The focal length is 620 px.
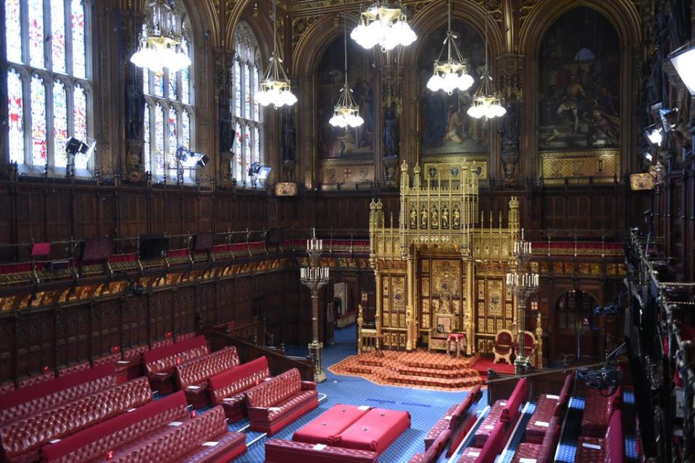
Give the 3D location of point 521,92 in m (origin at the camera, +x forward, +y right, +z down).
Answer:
(22.17, 6.21, -4.97)

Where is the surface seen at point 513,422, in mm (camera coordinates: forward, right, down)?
(13805, 3691, 4255)

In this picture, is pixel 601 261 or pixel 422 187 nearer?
pixel 601 261

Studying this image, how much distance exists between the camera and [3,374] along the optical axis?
1361cm

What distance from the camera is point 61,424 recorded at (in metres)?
12.3

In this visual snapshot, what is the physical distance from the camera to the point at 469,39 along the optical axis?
76.1 ft

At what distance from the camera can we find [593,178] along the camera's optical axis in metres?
21.8

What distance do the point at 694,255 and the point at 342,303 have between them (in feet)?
68.9

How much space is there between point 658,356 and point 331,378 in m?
13.1

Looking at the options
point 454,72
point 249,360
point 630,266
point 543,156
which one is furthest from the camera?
point 543,156

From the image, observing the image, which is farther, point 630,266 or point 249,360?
point 249,360

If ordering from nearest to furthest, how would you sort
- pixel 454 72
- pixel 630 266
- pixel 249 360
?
pixel 454 72 < pixel 630 266 < pixel 249 360

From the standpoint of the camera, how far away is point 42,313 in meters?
14.4

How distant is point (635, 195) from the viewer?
69.1 ft

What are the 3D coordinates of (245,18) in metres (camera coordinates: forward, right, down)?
(23.19, -3.82, -7.96)

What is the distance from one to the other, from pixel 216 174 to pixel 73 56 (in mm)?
6198

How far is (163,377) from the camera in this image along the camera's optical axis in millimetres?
16078

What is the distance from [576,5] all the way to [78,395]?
19.7 meters

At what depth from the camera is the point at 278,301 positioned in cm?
2391

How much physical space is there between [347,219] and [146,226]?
352 inches

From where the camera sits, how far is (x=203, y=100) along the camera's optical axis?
21.1 metres

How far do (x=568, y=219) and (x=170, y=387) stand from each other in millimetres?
14438
